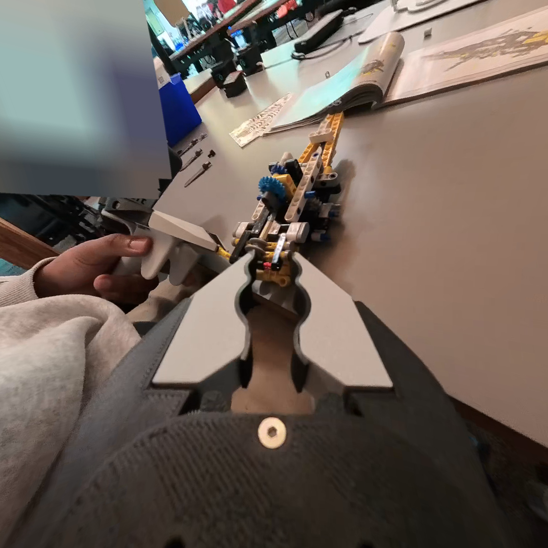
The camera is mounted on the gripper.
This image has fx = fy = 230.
Operator: Let me know whether the Lego model located at [299, 192] is farther from the camera than 20 inches.
A. Yes
B. No
Robot: B
Operator: How far apart are the point at [354, 122] and the blue box located at [177, 109] in real space, point to point?
A. 5 inches
B. 19 inches
C. 9 inches
Robot: B
Operator: Identify the one closer to the camera: the point at [192, 298] or the sticker sheet located at [261, 121].
A. the point at [192, 298]
B. the sticker sheet located at [261, 121]
Robot: A
Operator: Tell me how far into the scene the grey table located at [415, 237] sits, measured from the camera.
A. 13 inches
B. 6 inches
C. 3 inches
D. 27 inches
Robot: B
Operator: Is the point at [246, 269] less than 6.6 inches away from where the picture was taken?
A. Yes
B. No
Robot: A
Operator: ok so the blue box located at [177, 109] and the point at [185, 247], which one is further away from the camera in this shot
A. the blue box located at [177, 109]
B. the point at [185, 247]
Robot: A
Operator: Who is nearer to the camera, the point at [185, 0] or the point at [243, 251]?
A. the point at [243, 251]
B. the point at [185, 0]
Robot: A
Operator: Estimate the camera's range to the point at [354, 122].
A. 11 inches
B. 6 inches
C. 2 inches
D. 3 inches
Robot: A
